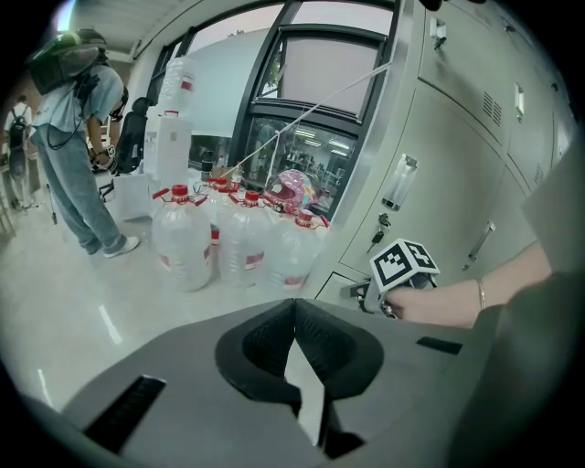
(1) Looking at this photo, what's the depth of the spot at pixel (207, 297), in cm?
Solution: 63.5 centimeters
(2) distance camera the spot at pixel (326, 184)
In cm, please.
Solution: 105.4 centimeters
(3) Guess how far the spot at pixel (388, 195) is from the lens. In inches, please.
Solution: 9.4 inches
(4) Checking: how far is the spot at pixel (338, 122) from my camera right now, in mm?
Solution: 790 millimeters
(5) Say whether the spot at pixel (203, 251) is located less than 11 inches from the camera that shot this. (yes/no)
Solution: no
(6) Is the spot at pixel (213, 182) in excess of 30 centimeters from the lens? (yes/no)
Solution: yes
